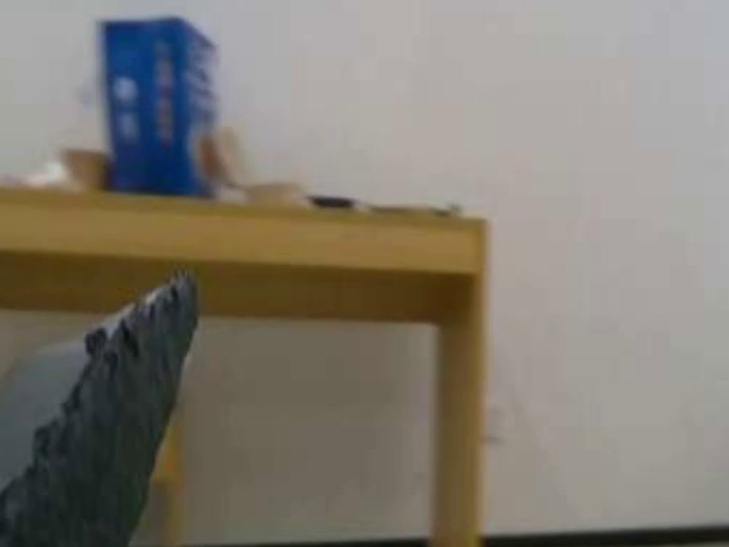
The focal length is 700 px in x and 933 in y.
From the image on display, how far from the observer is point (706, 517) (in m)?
2.248

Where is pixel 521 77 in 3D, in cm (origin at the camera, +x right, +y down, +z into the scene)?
(49.5, -46.1, 216.4)

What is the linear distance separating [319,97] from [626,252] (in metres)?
1.045

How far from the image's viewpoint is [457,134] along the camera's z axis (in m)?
2.142

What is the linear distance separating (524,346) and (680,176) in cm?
68.8

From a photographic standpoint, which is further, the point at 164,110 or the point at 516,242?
the point at 516,242

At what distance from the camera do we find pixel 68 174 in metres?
1.666

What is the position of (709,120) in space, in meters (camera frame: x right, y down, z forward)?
(1.158, -0.387, 2.255)

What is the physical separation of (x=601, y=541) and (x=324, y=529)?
0.899 m

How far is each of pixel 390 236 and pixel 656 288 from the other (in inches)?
40.86

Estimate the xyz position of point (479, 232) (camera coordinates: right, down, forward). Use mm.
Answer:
(288, -77, 1713)

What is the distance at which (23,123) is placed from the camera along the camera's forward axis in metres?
1.979

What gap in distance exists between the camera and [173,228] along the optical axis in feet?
5.472

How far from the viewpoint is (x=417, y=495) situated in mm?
2111

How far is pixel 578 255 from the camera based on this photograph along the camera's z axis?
2201 mm

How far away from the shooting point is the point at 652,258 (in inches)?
87.94

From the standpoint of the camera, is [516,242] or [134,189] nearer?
[134,189]

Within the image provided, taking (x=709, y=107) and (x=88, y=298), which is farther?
(x=709, y=107)

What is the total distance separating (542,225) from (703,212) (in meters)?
0.578

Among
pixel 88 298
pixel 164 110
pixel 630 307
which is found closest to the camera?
pixel 164 110

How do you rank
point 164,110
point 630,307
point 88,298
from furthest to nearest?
point 630,307 > point 88,298 > point 164,110

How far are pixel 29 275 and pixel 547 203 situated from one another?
4.848 ft

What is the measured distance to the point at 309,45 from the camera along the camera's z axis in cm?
207.2
